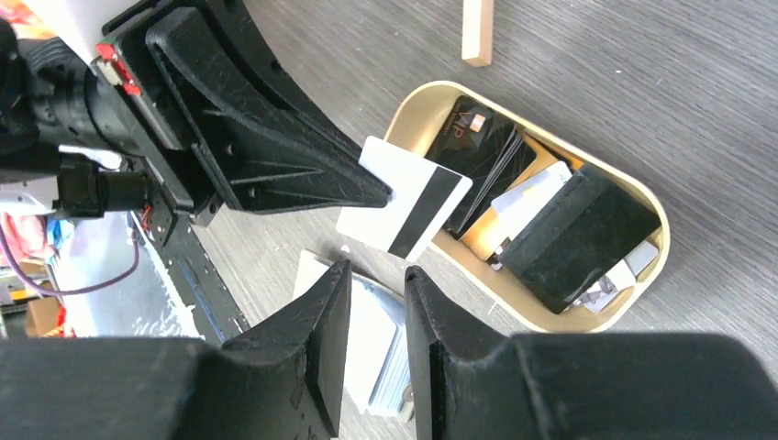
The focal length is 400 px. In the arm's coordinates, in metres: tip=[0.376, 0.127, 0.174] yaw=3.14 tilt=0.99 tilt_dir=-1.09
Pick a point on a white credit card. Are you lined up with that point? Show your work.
White credit card: pixel (395, 228)
Going straight down, the gripper lands at: (506, 244)
Offset right in the image ≈ -0.038 m
Offset up in the image ≈ 0.013 m
Image right, in the arm's axes = (cos(yaw), sin(yaw)) = (cos(3.14), sin(3.14)) = (-1.000, 0.002)
Image up, in the arm's axes = (-sin(yaw), cos(yaw)) = (-0.002, -1.000)
Move = offset right × image right + offset up × image up = -0.038 × (-1.000, 0.002) + 0.013 × (-0.002, -1.000) = (0.038, -0.013) m
New position = tip + move = (0.376, 0.127) + (0.038, -0.013) = (0.414, 0.114) m
Length of the move = √(0.038² + (-0.013)²) = 0.040 m
Lined up (within 0.02 m)? 0.040 ≥ 0.02, so no
